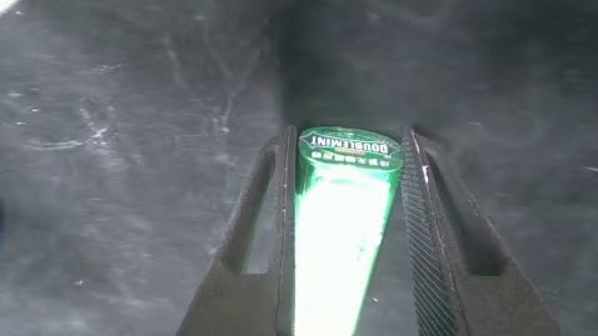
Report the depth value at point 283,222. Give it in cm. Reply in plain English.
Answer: It's 9.3 cm away.
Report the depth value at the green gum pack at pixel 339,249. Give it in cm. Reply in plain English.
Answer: It's 12.6 cm away.
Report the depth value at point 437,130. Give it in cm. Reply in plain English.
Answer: It's 12.3 cm away.
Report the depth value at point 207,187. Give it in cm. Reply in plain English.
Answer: It's 13.7 cm away.
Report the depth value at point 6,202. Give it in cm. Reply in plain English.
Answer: It's 14.8 cm away.
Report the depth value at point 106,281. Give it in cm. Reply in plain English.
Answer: It's 16.8 cm away.
